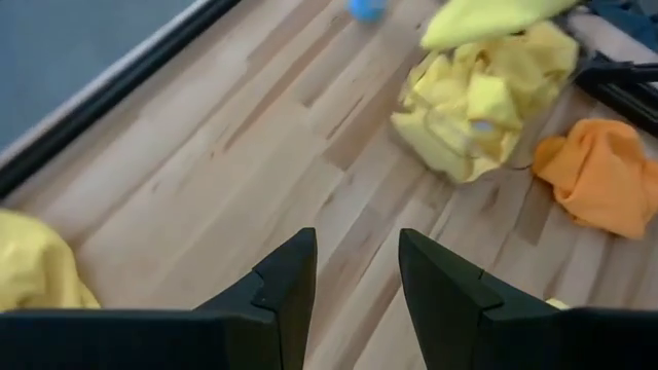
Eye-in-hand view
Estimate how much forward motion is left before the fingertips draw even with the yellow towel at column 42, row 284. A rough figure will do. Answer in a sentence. The forward offset of the yellow towel at column 42, row 284 from the gripper's fingertips along the tool axis is 16 centimetres.
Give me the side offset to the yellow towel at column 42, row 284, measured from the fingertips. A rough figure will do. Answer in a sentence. Measured sideways from the fingers, the position of the yellow towel at column 42, row 284 is 28 centimetres left.
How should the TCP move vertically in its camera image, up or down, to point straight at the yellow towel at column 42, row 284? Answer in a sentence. To point right at the yellow towel at column 42, row 284, the image-frame shift for the gripper is down.
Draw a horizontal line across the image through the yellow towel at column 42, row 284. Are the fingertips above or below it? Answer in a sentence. The fingertips appear above the yellow towel at column 42, row 284 in the image.
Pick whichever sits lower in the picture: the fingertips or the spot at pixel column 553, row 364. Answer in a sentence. In the picture, the spot at pixel column 553, row 364 appears lower than the fingertips.
